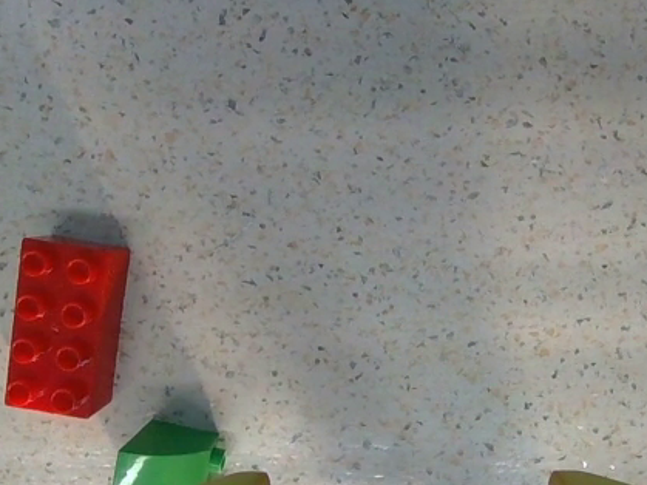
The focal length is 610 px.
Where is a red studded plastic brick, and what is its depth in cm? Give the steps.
Position in the image: (68, 325)
Opposite edges: (56, 414), (77, 240)
Span in pixels = √((77 - 56)² + (414 - 240)²) = 175 px
Actual span ≈ 6.4 cm
Distance from the camera = focal length × actual span / span in pixels = 610 × 6.4 / 175 = 22.3 cm
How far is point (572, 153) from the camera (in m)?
0.236
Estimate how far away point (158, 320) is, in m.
0.238
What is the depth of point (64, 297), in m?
0.216
